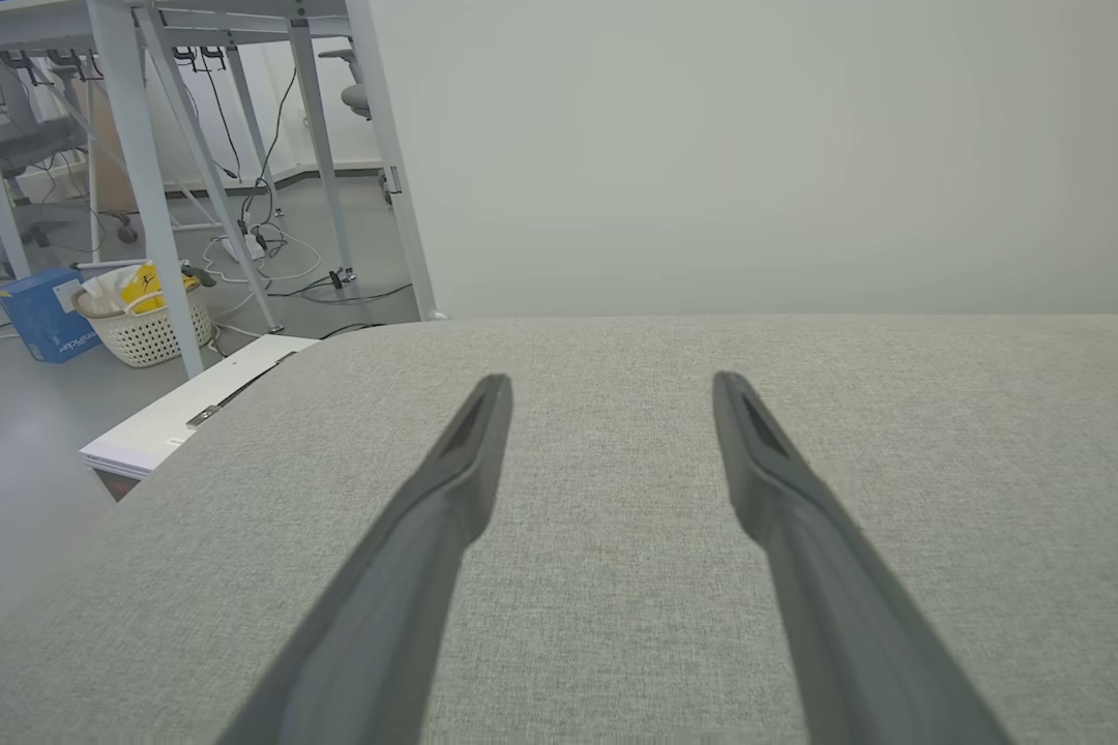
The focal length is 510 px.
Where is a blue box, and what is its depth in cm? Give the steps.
Position in the image: (56, 332)
Opposite edges: (34, 274), (65, 360)
Size in pixels = √((65 − 34)² + (360 − 274)²) = 91 px
True size ≈ 23.4 cm
Distance from the camera = focal length × true size ÷ size in pixels = 510 × 23.4 ÷ 91 = 131.1 cm
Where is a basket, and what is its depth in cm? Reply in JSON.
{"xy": [139, 339], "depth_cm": 122.3}
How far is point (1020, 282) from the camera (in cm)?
64.1
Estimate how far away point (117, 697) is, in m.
0.200
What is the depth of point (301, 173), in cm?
278.6
